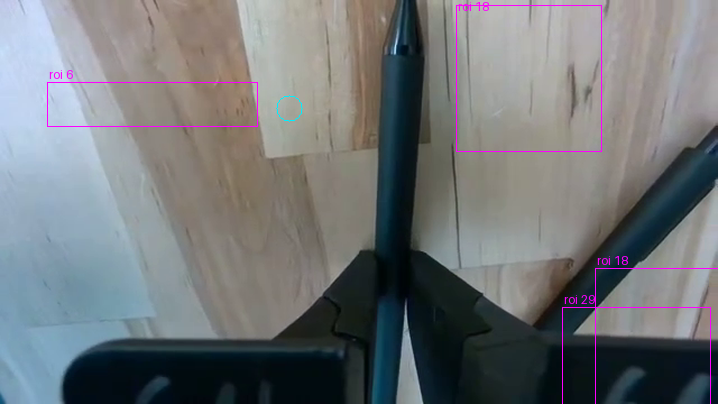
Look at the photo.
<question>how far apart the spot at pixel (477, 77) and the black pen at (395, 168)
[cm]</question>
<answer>3.0cm.</answer>
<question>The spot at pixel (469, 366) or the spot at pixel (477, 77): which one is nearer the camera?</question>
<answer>The spot at pixel (469, 366).</answer>
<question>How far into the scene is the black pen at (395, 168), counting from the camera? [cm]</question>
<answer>9.2cm.</answer>
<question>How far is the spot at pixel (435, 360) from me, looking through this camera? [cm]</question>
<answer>7.8cm.</answer>
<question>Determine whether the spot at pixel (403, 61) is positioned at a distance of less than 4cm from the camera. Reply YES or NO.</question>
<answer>NO.</answer>
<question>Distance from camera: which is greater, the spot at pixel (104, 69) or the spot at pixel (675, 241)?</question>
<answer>The spot at pixel (675, 241).</answer>
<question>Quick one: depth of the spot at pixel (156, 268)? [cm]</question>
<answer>10.6cm.</answer>
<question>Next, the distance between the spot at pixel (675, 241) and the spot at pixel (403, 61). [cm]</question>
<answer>10.0cm.</answer>
